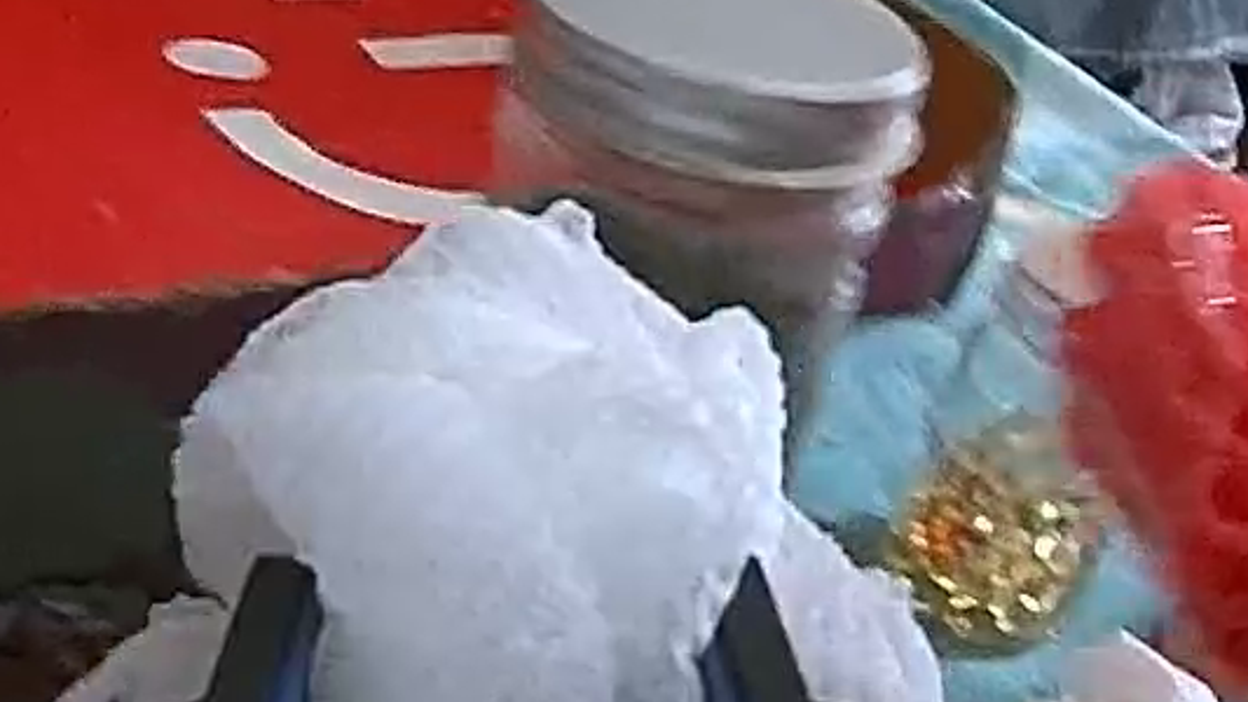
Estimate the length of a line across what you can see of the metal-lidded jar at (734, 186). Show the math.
Real size ≈ 5.5 cm
Opposite edges: (501, 101), (875, 238)
Apparent size = √((875 − 501)² + (238 − 101)²) = 398 px
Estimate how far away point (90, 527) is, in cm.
17.5
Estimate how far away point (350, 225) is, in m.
0.376
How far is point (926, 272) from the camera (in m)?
0.378
